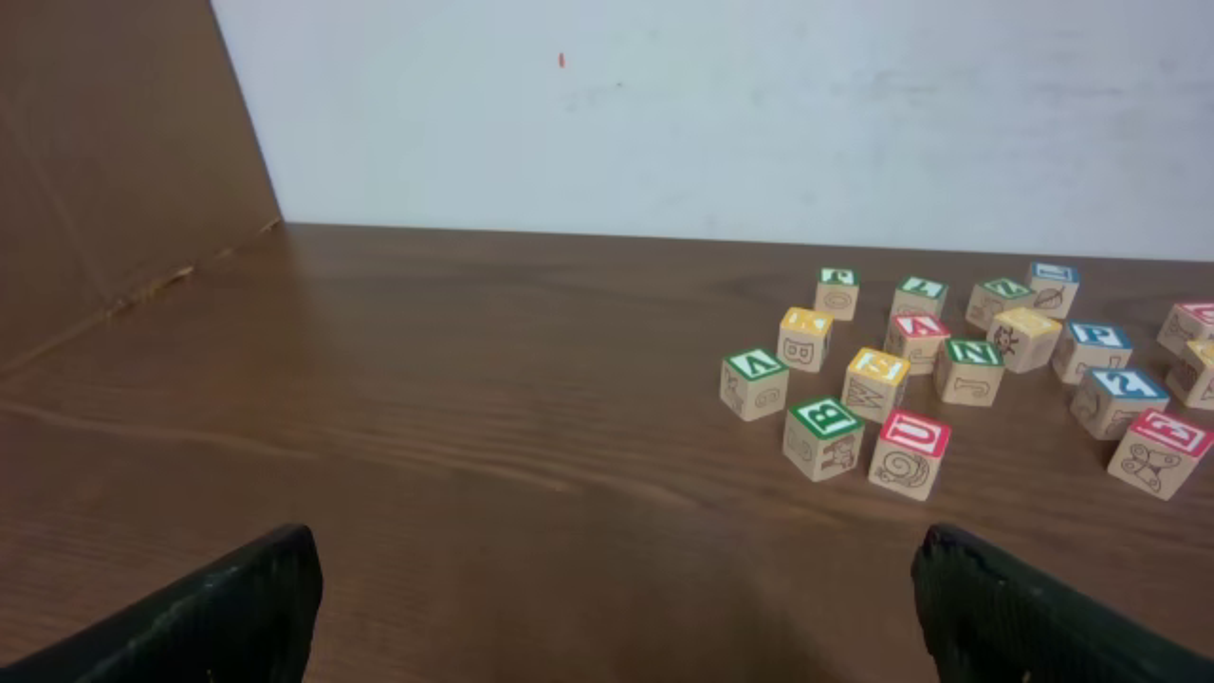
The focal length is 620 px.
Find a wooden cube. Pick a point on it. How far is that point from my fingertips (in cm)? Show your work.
Where the fingertips would meet: pixel (605, 560), depth: about 9.5 cm
Wooden cube: pixel (824, 427), depth: about 32.2 cm
Ahead = object depth - fingertip depth = 32.2 - 9.5 = 22.7 cm
Right of the fingertips: about 11.2 cm
Down from the fingertips: about 1.1 cm
Straight-line distance = sqrt(ahead^2 + right^2 + down^2) = sqrt(22.7^2 + 11.2^2 + 1.1^2) = 25.3 cm
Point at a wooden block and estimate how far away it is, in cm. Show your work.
Pixel: (752, 369)
Edges: (754, 350), (754, 418)
Apparent size = 418 - 350 = 68 px
True size: about 4.2 cm
Distance = focal length * true size / apparent size = 620 * 4.2 / 68 = 38.3 cm
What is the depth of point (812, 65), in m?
0.517
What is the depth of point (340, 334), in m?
0.485
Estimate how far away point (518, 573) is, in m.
0.288
